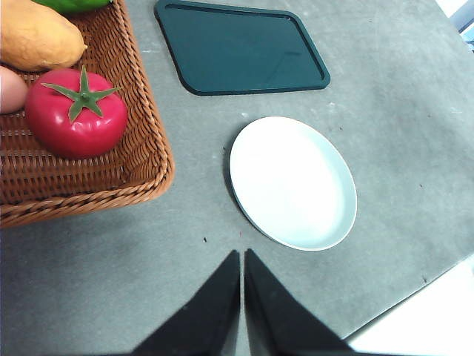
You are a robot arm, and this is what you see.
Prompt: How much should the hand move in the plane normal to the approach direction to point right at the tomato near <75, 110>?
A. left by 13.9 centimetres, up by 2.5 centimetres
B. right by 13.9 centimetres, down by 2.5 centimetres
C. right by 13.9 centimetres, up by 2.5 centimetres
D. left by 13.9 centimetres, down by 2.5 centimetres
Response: A.

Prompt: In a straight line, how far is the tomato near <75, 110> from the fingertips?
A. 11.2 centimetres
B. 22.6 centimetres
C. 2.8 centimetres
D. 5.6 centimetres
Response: B.

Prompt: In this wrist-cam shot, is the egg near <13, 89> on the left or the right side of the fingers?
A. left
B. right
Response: A.

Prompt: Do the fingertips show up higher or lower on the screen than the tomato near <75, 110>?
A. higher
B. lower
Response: B.

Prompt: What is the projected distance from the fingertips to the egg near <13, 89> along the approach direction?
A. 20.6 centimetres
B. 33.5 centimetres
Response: A.

